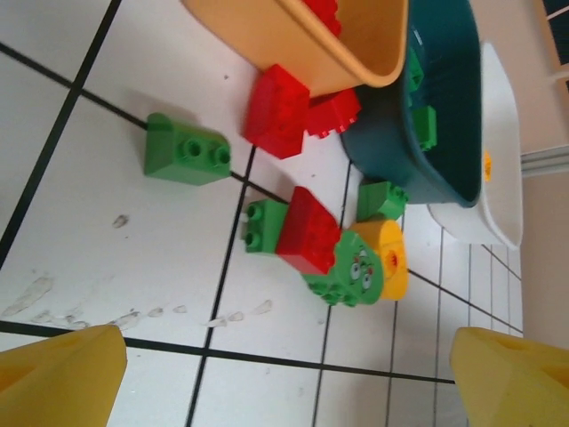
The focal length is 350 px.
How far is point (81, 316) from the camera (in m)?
0.146
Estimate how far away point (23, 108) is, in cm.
13.9
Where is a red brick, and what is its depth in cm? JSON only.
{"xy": [308, 231], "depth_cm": 20.2}
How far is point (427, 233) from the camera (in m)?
0.397
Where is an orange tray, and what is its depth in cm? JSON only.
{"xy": [293, 44], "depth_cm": 19.4}
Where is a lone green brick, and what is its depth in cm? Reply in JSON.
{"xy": [184, 152], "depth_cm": 15.2}
